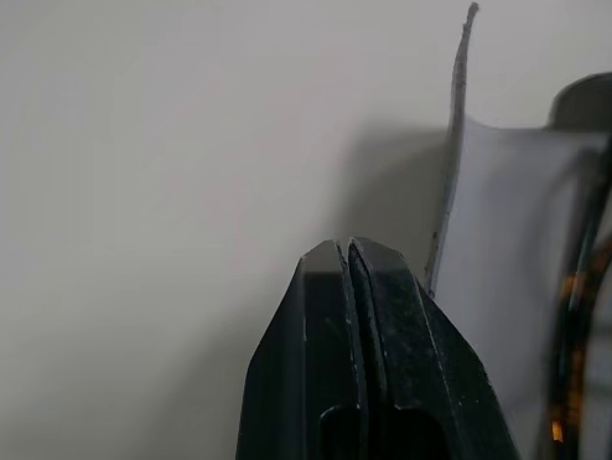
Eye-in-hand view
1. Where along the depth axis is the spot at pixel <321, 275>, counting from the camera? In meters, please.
0.076 meters.
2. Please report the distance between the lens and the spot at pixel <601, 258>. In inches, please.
5.0 inches.
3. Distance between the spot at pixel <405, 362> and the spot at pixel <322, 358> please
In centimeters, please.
1.1 centimeters.
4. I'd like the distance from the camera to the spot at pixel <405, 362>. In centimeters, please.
6.2 centimeters.
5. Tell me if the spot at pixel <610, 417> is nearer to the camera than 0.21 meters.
Yes.
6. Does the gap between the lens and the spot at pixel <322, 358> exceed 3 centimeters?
Yes.
